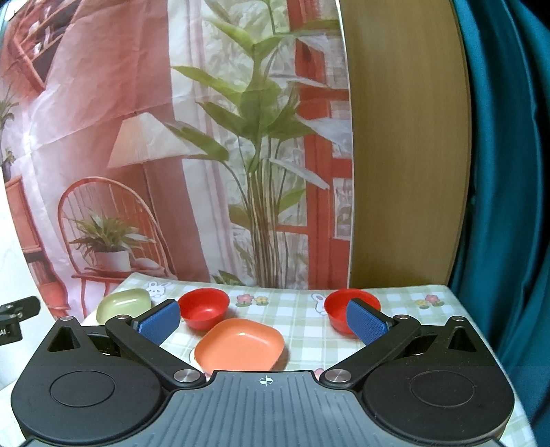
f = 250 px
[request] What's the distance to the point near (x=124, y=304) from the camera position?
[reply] Roughly 60.0 centimetres.
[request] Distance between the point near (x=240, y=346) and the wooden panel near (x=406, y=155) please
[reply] Approximately 54.6 centimetres.
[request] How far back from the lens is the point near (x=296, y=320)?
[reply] The depth is 53.8 centimetres.
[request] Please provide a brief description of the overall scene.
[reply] A two-fingered black gripper is positioned over a surface covered with a pale, flower-printed cloth, on which several coloured dishes are arranged. Behind it stand a backdrop printed with an interior scene and a plain brown panel, with a dark teal curtain hanging to the right.
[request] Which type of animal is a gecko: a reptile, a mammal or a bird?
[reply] A gecko is a reptile.
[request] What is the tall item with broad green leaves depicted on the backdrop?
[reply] A leafy plant
